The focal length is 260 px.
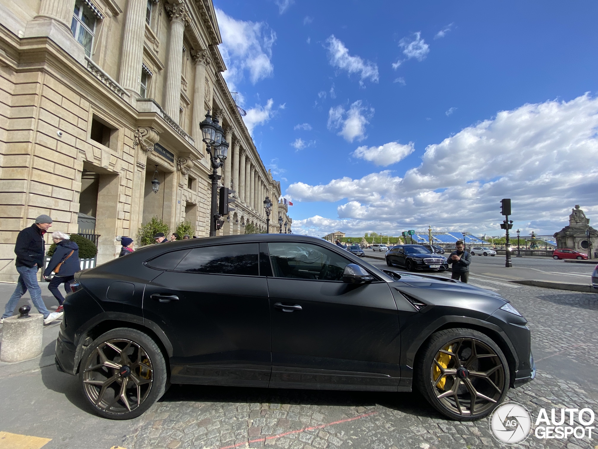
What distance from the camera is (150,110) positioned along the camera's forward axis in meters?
13.5

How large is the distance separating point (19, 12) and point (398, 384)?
14801 mm

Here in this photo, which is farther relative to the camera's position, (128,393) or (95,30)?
(95,30)

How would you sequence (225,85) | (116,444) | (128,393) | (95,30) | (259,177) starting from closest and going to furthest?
(116,444) → (128,393) → (95,30) → (225,85) → (259,177)

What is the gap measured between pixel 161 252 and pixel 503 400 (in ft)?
11.4

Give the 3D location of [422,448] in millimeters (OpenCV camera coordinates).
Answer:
(910, 1644, 1929)

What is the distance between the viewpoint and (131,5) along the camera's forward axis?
13430 mm

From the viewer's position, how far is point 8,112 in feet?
28.3

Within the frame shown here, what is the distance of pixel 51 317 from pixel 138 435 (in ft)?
12.9

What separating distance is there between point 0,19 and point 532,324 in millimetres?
16168

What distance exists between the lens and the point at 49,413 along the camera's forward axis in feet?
7.58

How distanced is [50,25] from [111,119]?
3.62m

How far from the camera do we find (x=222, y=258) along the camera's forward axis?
2504 mm

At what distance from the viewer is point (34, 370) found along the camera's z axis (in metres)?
3.07

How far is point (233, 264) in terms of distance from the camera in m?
2.47

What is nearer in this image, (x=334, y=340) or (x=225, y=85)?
(x=334, y=340)

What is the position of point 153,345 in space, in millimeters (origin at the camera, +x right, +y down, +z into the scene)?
(-1269, 1054, 2289)

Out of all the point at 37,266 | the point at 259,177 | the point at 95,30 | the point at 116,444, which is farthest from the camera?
the point at 259,177

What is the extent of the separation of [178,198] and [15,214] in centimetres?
1024

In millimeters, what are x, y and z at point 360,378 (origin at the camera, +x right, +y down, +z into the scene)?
(530, 1330, 2271)

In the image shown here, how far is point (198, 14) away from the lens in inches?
845

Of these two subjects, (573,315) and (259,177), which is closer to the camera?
(573,315)

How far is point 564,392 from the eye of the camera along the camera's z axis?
2635 millimetres
